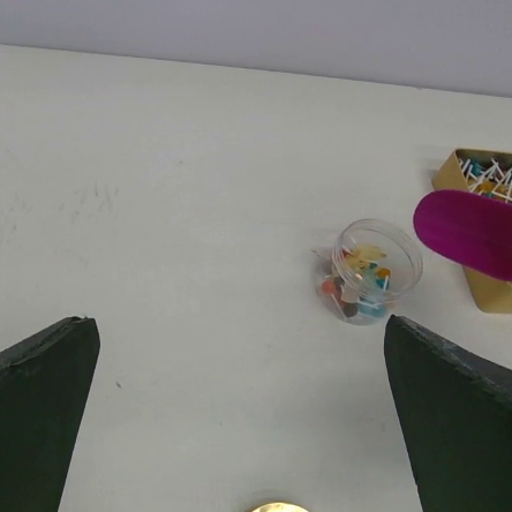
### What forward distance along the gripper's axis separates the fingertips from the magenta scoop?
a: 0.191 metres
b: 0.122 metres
a

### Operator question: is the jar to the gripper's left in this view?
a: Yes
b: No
b

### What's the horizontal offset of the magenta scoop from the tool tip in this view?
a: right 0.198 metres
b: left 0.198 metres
a

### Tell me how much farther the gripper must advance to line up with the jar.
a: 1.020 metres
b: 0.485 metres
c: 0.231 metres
c

